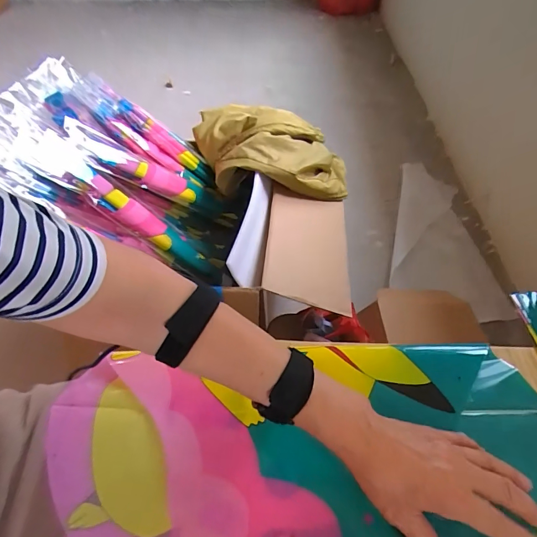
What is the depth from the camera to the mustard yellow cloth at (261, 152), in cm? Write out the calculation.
Opposite edges: (199, 150), (340, 158)
Actual size across the line of sight ≈ 36.7 cm
Apparent size = √((340 − 199)² + (158 − 150)²) = 141 px
Focal length ≈ 380 px
Depth = focal length × actual size ÷ apparent size = 380 × 36.7 ÷ 141 = 98.9 cm
